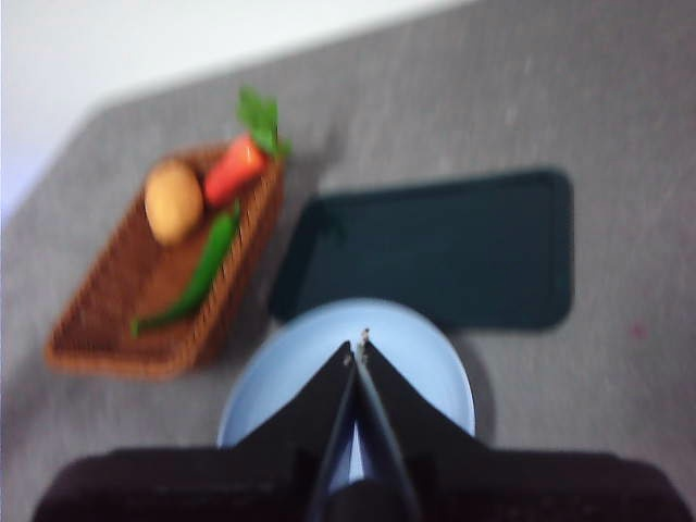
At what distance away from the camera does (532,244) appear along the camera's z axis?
400mm

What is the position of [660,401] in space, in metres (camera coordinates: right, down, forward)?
(0.188, 0.088, 0.305)

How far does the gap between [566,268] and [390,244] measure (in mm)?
154

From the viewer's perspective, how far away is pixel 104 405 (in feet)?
1.606

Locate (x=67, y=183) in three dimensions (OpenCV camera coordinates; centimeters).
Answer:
(-47.9, -12.7, 81.8)

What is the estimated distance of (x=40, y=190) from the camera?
2.764 ft

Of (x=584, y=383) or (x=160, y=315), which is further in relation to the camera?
(x=160, y=315)

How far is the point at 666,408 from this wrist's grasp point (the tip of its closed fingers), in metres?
0.267

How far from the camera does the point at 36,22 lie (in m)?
0.841

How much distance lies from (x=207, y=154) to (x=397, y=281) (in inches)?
11.19

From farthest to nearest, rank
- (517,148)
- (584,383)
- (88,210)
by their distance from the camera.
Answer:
(88,210), (517,148), (584,383)

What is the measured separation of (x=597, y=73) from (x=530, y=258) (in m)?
0.226

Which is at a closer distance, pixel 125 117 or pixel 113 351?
pixel 113 351

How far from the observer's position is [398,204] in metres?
0.484

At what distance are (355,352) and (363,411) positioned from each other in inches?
0.65

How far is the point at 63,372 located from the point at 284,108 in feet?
1.395

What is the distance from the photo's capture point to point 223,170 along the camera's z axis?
52.8 cm

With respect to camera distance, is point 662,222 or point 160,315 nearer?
point 662,222

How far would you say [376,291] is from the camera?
1.425 feet

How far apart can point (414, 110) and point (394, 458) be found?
528 millimetres

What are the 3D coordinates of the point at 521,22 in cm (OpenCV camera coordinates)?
(19.4, -27.9, 58.0)

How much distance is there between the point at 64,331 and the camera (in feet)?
1.598

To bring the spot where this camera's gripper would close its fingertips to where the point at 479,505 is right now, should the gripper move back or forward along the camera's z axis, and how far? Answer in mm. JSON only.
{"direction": "back", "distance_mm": 70}

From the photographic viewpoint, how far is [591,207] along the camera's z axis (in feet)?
1.318

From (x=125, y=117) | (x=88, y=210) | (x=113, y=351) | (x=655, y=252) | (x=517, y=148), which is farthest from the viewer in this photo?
(x=125, y=117)

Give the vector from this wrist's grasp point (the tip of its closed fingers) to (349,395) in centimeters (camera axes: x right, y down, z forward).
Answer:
(-0.3, 0.0, -1.7)

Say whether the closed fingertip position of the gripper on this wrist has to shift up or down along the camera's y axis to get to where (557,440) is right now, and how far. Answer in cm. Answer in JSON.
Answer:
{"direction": "down", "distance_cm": 8.7}
